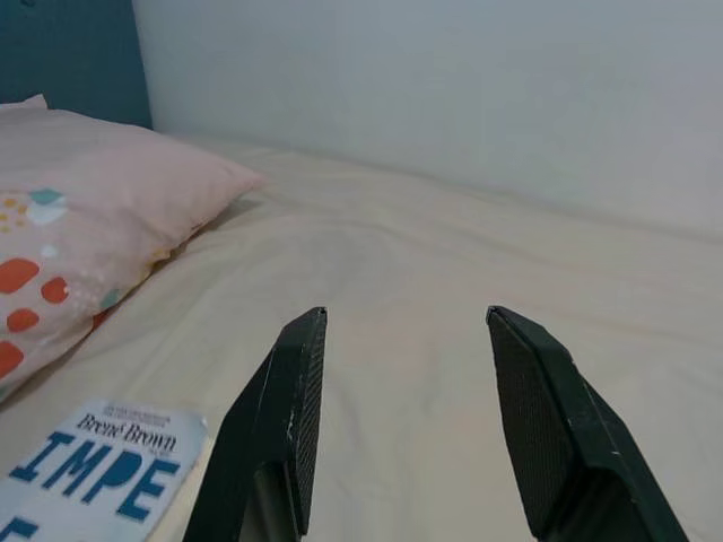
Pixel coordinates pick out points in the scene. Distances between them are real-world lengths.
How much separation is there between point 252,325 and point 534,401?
1.393ft

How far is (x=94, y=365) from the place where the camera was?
0.422 metres

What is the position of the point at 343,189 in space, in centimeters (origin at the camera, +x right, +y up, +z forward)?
(-3.1, 13.0, 78.7)

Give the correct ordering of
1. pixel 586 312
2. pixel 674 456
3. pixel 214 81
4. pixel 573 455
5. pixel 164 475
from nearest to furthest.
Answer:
1. pixel 573 455
2. pixel 164 475
3. pixel 674 456
4. pixel 586 312
5. pixel 214 81

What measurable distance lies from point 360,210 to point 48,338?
461 mm

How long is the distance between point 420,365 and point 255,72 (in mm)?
669

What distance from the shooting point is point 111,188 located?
478 millimetres

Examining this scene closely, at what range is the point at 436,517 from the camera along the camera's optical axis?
322mm

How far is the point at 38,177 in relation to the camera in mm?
437

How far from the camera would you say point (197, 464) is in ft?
1.062

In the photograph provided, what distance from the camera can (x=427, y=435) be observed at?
38.1cm

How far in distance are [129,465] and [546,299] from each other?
1.552 ft

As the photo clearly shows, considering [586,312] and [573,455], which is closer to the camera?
[573,455]

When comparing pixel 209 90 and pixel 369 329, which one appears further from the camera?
pixel 209 90

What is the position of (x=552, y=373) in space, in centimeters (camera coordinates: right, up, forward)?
(3.4, -1.9, 8.0)

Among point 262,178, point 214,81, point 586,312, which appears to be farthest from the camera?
point 214,81

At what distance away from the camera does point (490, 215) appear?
0.762 metres

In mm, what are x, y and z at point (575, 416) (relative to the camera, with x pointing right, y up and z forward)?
(34, -24, 72)

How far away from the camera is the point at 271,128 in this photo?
902 millimetres

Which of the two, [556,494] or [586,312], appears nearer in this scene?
[556,494]

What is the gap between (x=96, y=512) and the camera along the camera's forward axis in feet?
0.952

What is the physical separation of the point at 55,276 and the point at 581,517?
0.446 metres

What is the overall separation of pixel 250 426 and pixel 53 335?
41.1cm
